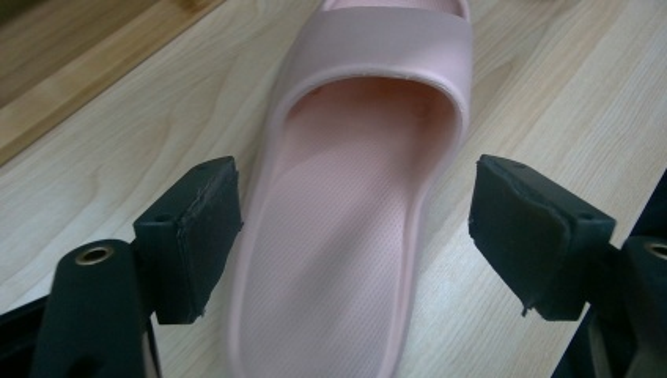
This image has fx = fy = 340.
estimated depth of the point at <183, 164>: 0.197 metres
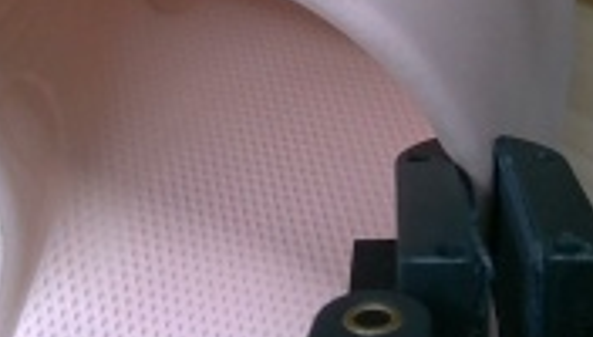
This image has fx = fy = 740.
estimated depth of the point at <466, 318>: 0.076 metres
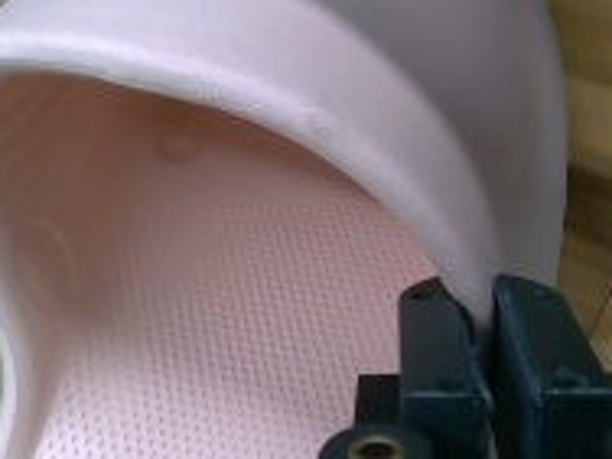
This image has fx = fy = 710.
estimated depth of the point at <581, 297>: 0.345 metres
